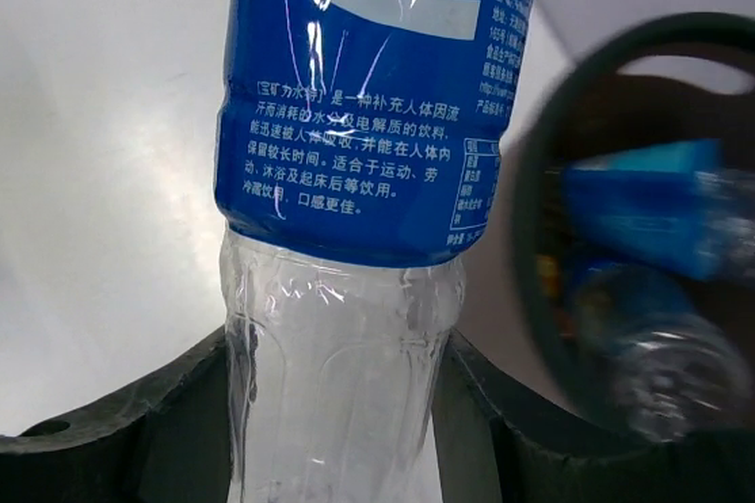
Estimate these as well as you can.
Determine whether the bin seen at (671, 27) is within 100 millimetres of the end-effector fingertips.
nope

